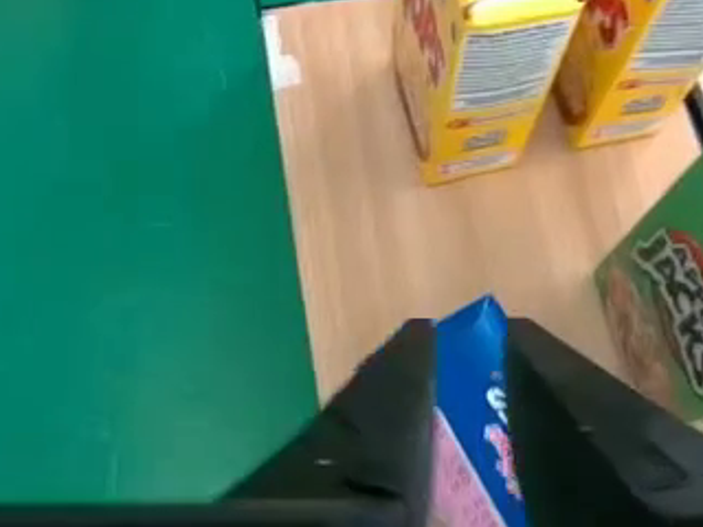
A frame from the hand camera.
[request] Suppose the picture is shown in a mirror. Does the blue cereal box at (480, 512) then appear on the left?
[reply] Yes
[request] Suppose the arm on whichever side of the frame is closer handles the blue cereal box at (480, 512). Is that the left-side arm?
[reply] No
